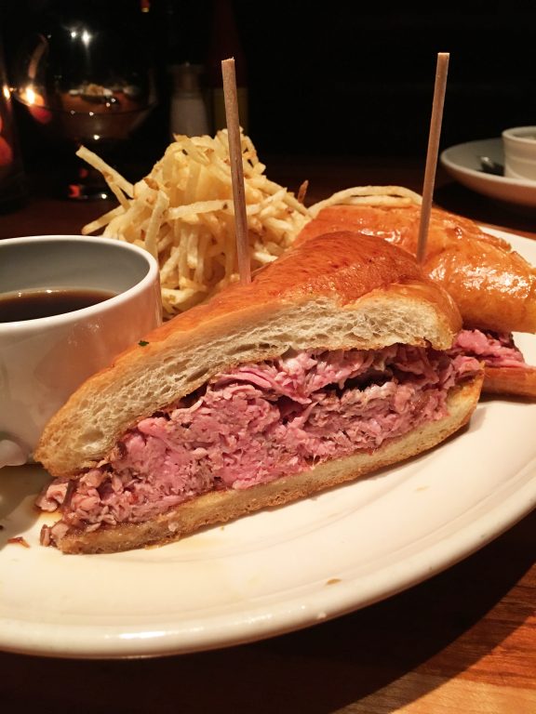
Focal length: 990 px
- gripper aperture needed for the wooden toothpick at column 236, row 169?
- 3 millimetres
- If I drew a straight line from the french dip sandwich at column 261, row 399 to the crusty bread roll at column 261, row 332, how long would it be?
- 20 millimetres
